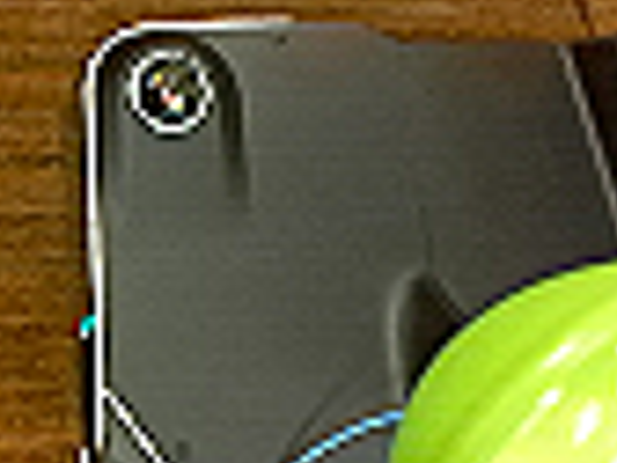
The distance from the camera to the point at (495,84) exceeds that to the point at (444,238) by 0.074 m.
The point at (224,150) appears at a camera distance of 0.442 m.
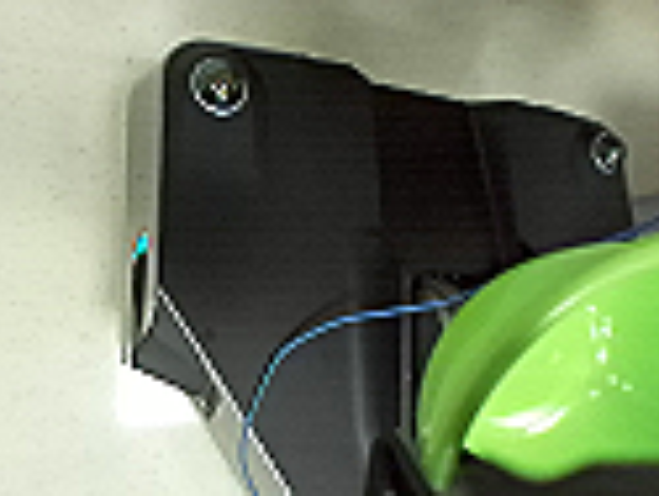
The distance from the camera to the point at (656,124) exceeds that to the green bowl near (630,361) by 1.064 m.
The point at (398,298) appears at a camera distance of 0.468 m.
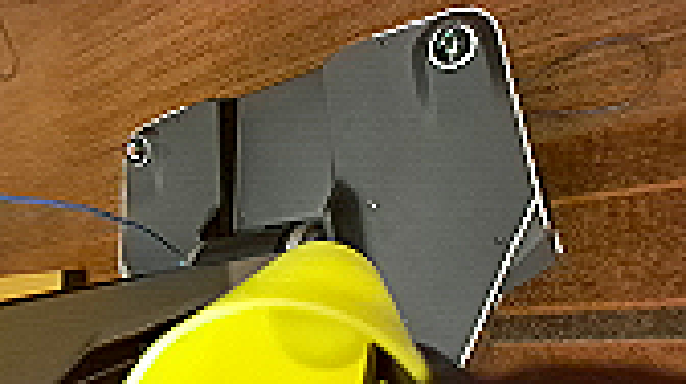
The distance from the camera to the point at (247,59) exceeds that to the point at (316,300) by 0.781 m.
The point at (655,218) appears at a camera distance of 0.572 m.
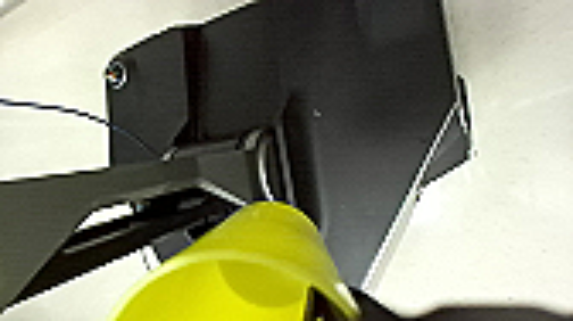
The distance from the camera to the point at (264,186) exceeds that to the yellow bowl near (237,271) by 0.227 m.
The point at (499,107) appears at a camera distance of 0.599 m.
